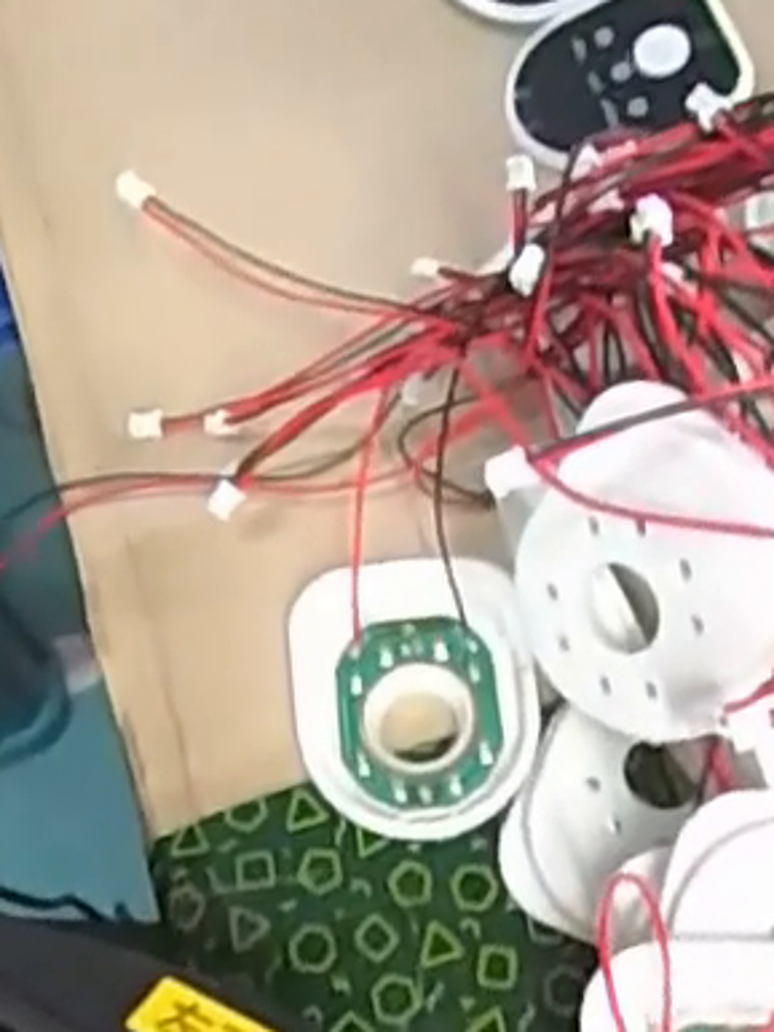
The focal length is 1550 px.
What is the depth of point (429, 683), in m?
0.306
